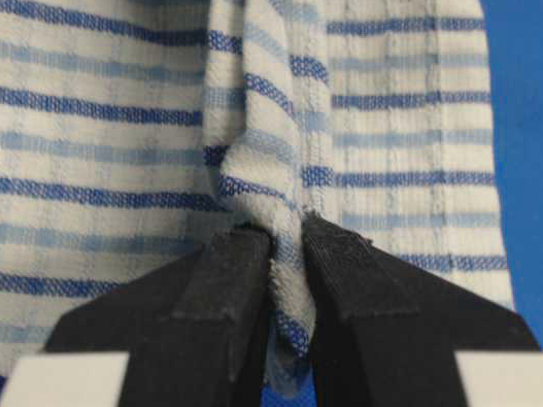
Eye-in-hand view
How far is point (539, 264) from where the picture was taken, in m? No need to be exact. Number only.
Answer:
0.22
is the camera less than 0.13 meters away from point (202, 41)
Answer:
No
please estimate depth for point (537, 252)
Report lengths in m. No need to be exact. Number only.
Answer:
0.22
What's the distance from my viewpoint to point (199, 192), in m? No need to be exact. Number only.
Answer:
0.18
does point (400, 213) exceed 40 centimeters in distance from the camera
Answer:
No
